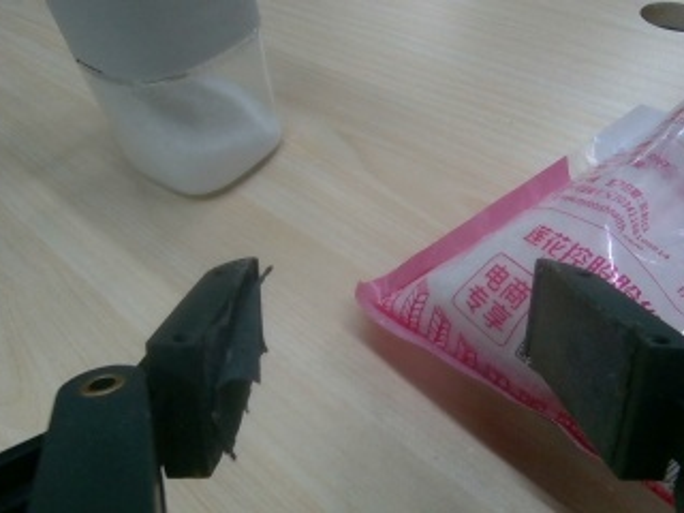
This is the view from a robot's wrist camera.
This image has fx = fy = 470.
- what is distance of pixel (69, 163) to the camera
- About 26.6 centimetres from the camera.
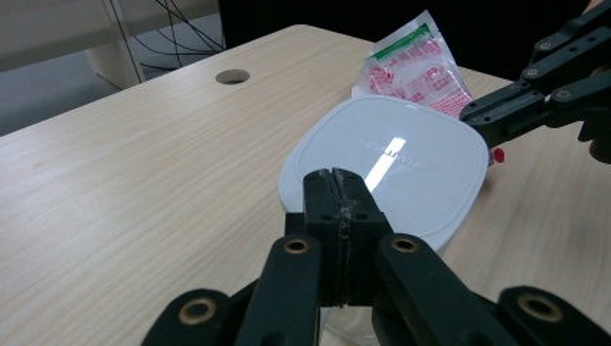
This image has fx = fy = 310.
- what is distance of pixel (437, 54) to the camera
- About 32.5 centimetres from the camera.
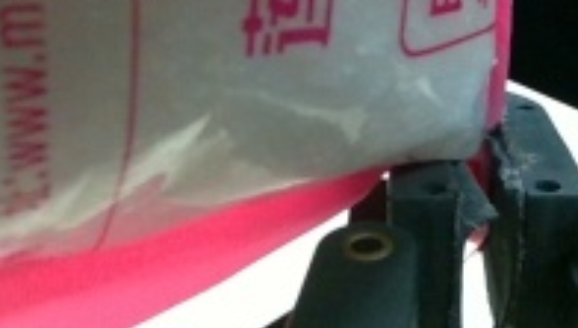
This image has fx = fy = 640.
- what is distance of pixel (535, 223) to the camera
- About 7.3 centimetres from the camera.
